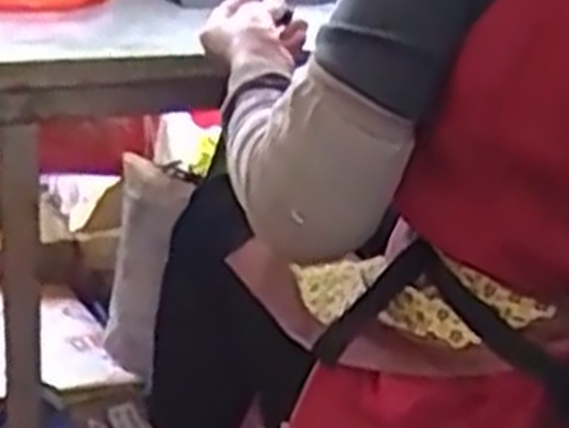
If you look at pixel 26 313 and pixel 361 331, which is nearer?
pixel 361 331

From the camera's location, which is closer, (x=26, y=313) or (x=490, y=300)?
(x=490, y=300)

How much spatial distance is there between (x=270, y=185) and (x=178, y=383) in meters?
0.478

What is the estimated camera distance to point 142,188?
1.503 metres

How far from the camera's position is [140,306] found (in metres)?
1.482

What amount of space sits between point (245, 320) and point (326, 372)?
22.4 cm

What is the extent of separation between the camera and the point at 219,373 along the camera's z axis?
1.143 m

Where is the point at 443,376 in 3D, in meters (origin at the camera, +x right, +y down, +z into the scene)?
(0.114, 0.117, 0.808)

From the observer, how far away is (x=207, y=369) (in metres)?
1.159

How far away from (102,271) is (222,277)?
2.636 ft

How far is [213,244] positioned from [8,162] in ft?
0.702

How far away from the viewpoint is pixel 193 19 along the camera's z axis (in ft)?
4.053

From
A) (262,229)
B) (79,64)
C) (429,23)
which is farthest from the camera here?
(79,64)

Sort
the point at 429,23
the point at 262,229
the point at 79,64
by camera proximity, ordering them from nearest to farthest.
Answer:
1. the point at 429,23
2. the point at 262,229
3. the point at 79,64

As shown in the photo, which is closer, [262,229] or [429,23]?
[429,23]

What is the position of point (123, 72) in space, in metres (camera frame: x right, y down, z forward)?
(-0.144, -0.127, 1.052)

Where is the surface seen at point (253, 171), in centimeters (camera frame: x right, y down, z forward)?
(-2.2, -3.0, 81.2)

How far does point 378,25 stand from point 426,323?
218mm

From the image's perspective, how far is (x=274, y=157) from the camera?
0.777m

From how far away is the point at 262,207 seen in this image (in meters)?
0.806

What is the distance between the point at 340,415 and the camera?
2.876 ft

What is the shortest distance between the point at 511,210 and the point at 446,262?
0.274 feet

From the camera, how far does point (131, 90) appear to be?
1.036m
